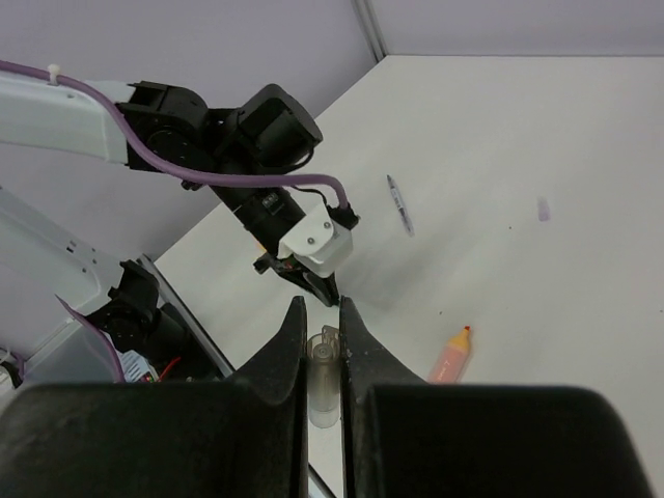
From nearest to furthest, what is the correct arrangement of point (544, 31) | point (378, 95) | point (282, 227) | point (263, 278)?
point (282, 227)
point (263, 278)
point (544, 31)
point (378, 95)

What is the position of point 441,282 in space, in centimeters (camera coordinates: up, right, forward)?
(-3.8, 12.9, 46.9)

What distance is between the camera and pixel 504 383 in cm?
36.7

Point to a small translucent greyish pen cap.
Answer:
[324,377]

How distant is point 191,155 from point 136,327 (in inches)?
10.04

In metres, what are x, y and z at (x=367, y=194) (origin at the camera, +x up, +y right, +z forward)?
(0.087, 0.059, 0.634)

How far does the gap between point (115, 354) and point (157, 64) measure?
502 millimetres

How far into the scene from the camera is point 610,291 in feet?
1.25

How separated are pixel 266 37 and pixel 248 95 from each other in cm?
11.9

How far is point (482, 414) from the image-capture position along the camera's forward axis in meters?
0.03

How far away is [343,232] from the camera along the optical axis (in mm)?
337

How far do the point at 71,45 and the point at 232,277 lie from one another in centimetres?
45.1

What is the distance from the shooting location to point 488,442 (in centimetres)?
3.2

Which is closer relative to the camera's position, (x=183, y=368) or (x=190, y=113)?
(x=190, y=113)

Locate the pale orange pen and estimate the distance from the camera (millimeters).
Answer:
(452,355), 394 millimeters

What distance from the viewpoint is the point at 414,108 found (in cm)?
74.2

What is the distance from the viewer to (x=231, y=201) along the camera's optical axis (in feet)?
1.29

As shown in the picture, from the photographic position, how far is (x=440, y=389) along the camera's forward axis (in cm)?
3.5

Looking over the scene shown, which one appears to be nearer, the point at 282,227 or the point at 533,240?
the point at 282,227
